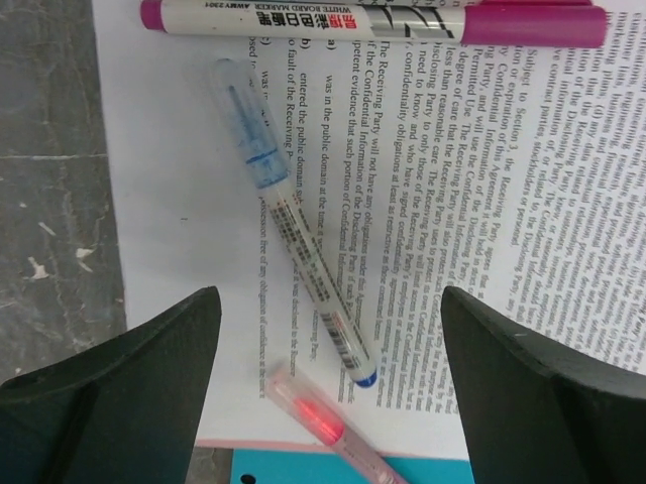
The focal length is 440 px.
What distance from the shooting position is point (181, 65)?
5.91 inches

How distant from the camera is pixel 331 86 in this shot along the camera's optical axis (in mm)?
148

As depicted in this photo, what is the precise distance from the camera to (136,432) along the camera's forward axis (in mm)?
86

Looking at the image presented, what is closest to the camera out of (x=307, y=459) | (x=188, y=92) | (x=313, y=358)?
(x=188, y=92)

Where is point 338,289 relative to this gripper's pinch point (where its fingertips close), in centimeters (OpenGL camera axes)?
(0.4, 0.1, -2.0)

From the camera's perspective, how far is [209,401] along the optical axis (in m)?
0.198

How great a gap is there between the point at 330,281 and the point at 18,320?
0.157 meters

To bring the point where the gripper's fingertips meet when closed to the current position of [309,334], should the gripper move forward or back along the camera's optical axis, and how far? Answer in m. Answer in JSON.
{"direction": "forward", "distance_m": 0.034}

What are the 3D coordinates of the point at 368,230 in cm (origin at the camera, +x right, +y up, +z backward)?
(1.7, 0.4, -16.6)

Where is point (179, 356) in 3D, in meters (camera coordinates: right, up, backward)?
(-0.035, -0.028, -0.108)

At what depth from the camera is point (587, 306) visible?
0.169 m

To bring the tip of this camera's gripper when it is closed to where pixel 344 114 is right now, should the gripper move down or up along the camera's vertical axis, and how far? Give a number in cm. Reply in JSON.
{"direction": "up", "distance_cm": 6.3}

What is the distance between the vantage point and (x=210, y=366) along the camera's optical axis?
5.29 inches

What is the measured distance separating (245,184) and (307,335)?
68mm

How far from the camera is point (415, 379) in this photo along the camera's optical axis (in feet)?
0.615

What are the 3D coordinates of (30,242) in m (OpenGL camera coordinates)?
(-0.128, 0.000, -0.193)

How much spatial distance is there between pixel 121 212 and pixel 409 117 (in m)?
0.114

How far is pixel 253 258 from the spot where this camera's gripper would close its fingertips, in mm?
41

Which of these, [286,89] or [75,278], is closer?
[286,89]

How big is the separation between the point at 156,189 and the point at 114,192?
0.017 metres

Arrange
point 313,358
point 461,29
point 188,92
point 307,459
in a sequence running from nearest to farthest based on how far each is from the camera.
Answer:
point 461,29
point 188,92
point 313,358
point 307,459

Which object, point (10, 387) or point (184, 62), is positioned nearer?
point (10, 387)

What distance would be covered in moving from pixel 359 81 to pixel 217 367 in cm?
13.2

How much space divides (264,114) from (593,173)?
0.384 feet

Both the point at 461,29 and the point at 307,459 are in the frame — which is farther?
the point at 307,459

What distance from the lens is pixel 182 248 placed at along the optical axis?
0.174 m

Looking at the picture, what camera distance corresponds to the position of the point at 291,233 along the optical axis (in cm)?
15.8
